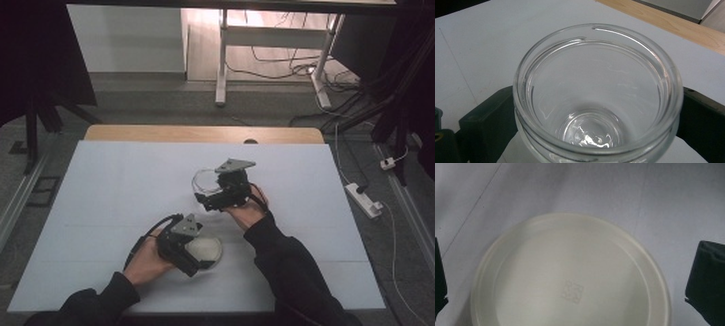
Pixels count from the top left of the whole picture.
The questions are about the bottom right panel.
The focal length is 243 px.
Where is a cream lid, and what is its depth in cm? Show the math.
Position in the image: (571, 306)
Edge pixels: (471, 308), (669, 308)
Size in pixels = 669 − 471 = 198 px
Actual size ≈ 8.0 cm
Depth = focal length × actual size / size in pixels = 243 × 8.0 / 198 = 9.8 cm
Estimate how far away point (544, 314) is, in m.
0.096
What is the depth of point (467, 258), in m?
0.125
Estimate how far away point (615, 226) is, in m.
0.118
